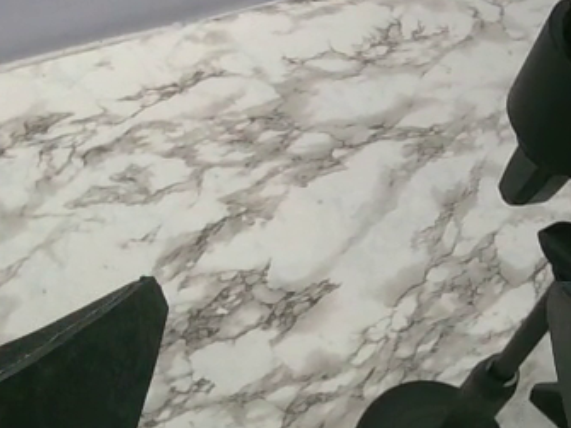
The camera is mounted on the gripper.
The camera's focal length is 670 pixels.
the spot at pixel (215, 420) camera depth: 0.455 metres
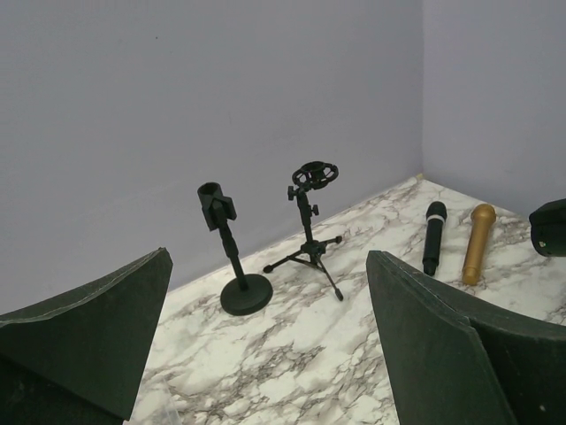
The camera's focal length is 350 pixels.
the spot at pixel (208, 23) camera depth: 0.622 metres
